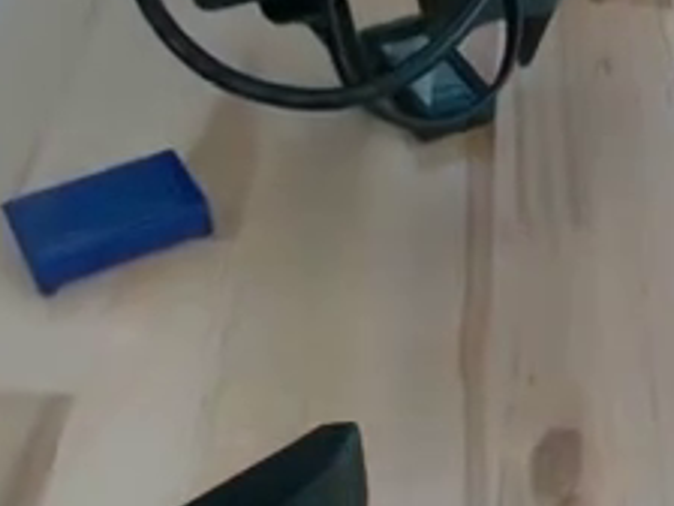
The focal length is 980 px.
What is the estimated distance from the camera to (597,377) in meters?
0.327

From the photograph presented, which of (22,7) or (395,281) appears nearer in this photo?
(395,281)

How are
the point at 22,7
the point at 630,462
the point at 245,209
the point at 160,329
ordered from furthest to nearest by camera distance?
the point at 22,7, the point at 245,209, the point at 160,329, the point at 630,462

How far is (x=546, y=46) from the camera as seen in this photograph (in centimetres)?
45.0

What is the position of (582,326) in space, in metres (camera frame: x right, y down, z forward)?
(0.088, 0.027, 0.343)

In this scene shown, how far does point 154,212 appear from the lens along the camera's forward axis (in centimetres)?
36.7

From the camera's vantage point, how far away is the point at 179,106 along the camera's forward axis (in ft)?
1.403

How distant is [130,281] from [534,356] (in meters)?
0.145

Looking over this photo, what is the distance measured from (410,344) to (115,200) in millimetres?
117

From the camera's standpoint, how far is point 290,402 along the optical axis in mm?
329

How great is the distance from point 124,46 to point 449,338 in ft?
0.684

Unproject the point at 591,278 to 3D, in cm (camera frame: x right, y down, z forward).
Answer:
(9.5, 0.9, 35.6)

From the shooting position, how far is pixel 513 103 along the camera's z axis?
424 millimetres

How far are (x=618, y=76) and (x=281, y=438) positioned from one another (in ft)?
0.764

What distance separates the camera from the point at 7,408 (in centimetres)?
33.4

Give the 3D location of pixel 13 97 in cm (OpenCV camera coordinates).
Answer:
(-12.6, -6.2, 43.4)

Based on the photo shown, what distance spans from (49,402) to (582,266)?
18.8 cm

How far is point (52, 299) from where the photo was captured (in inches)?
14.27

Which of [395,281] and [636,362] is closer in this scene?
[636,362]

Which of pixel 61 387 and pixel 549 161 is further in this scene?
pixel 549 161

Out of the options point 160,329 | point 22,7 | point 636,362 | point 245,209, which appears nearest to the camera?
point 636,362

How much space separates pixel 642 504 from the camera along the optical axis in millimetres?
294

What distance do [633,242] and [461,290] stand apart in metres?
0.072
